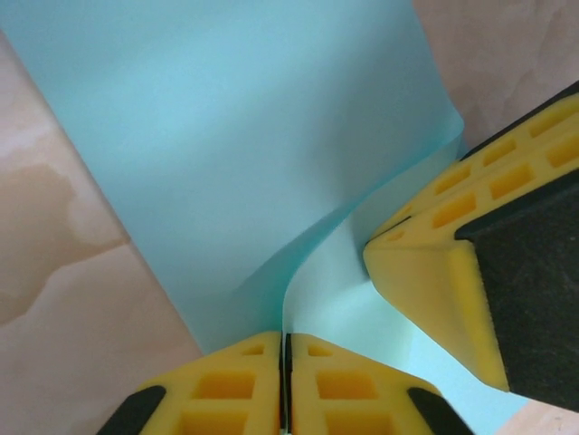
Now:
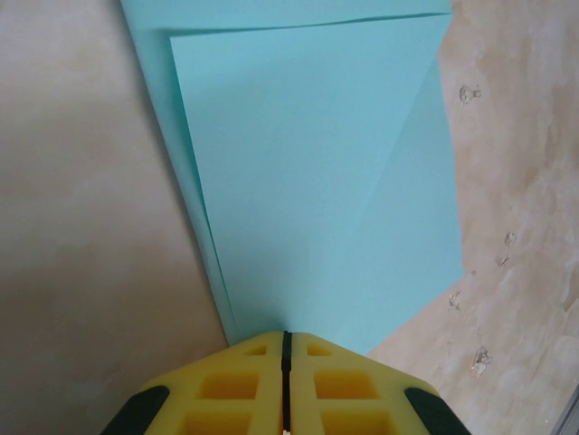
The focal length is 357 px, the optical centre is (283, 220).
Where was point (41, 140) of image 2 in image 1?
[164, 309]
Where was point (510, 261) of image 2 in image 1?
out of view
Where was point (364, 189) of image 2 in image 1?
hidden
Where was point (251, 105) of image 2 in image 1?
[317, 242]
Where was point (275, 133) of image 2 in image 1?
[341, 259]
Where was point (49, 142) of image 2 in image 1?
[169, 309]
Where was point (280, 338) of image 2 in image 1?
on the gripper
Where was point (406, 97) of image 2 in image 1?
hidden
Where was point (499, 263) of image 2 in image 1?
out of view
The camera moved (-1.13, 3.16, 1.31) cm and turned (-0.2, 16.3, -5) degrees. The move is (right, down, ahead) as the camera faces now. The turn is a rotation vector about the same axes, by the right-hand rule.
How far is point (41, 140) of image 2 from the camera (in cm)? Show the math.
Same point in image 1: (164, 309)
Lens distortion: small
Without the rotation = (164, 309) rotated by (0.2, -16.3, 5) degrees = (27, 304)
Parallax in y = 304 - 140 = 164 px
Pixels from centre = 304 - 220 = 84 px
Depth = (focal length * move down - pixels from centre * move ahead) / parallax = (357 * 3.16 - 84 * 1.31) / 164 = (1128.12 - 110.04) / 164 = 1018.08 / 164 = 6.2 cm
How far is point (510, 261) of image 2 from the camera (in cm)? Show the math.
Same point in image 1: out of view, so can't triangulate
Estimated depth ~ 16.4 cm
